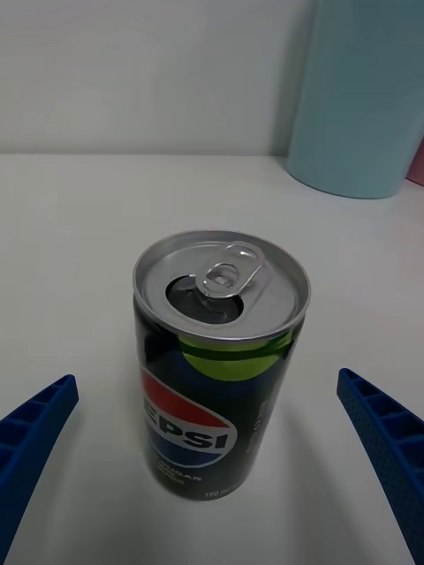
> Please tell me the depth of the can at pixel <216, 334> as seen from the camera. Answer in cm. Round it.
9 cm
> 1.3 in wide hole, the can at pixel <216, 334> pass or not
No
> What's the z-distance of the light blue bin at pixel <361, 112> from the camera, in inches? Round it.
14 in
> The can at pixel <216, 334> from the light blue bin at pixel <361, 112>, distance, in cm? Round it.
37 cm
